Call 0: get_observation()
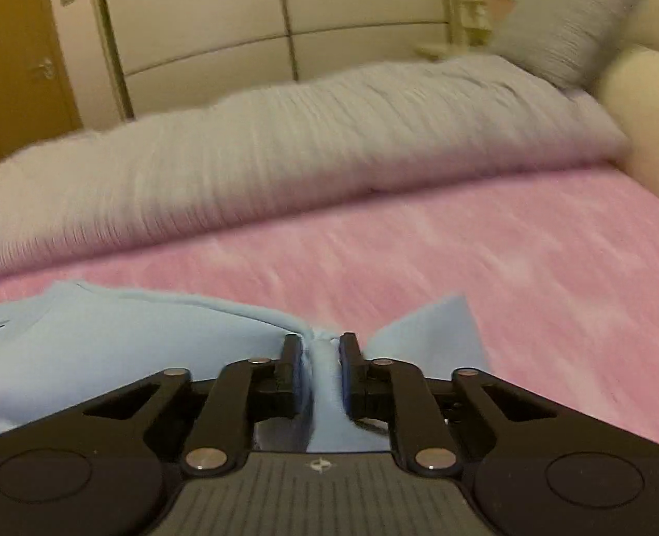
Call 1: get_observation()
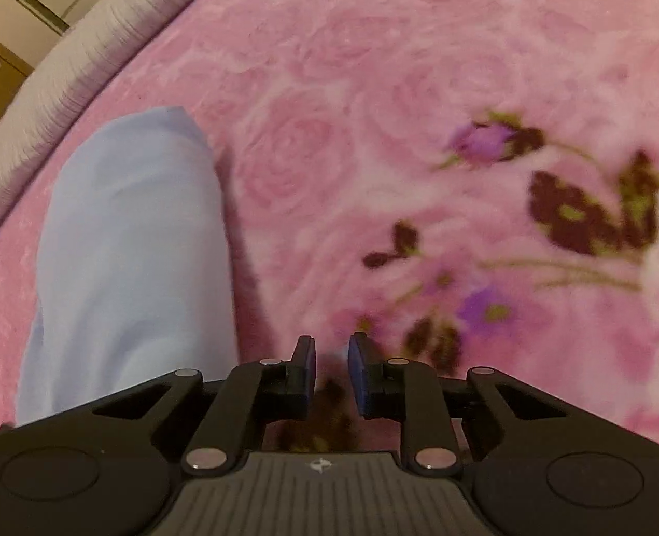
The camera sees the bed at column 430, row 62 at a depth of 21.4 centimeters.
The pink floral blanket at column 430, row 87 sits 20.5 centimeters from the camera.
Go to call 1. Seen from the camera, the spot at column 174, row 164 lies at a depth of 20.3 centimeters.
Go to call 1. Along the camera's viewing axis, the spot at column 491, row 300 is 13.9 centimeters out.
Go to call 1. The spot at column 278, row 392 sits 9.3 centimeters from the camera.
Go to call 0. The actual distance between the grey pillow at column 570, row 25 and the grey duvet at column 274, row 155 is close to 70.4 centimeters.
